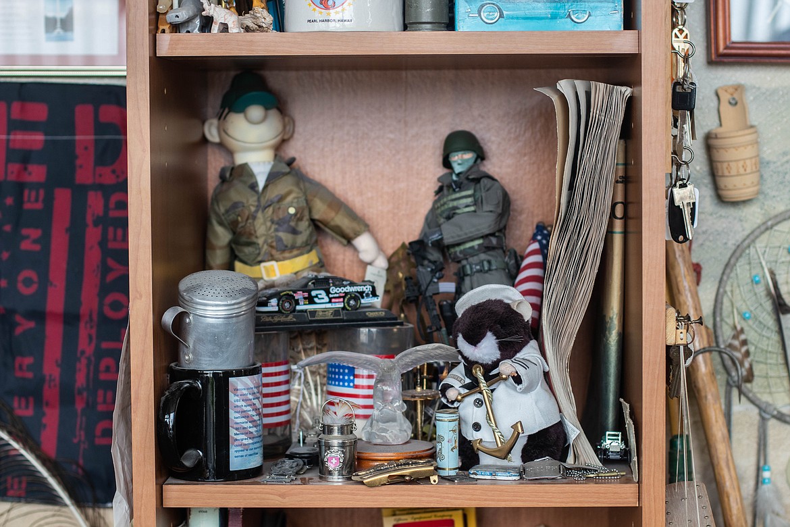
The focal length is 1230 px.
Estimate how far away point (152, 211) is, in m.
1.121
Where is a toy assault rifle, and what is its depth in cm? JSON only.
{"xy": [427, 294], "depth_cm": 131.7}
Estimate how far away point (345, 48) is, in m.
1.124
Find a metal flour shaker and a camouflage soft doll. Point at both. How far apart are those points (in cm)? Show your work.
Metal flour shaker: pixel (214, 320), depth ≈ 112.8 cm
Camouflage soft doll: pixel (271, 196), depth ≈ 132.1 cm
Gap across the image ≈ 12.8 cm
Depth gap = 132.1 - 112.8 = 19.3 cm
Distance = sqrt(gap across the image^2 + depth gap^2) = sqrt(12.8^2 + 19.3^2) = 23.2 cm
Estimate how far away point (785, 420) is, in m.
1.391
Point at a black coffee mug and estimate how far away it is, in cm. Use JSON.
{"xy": [212, 424], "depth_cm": 112.9}
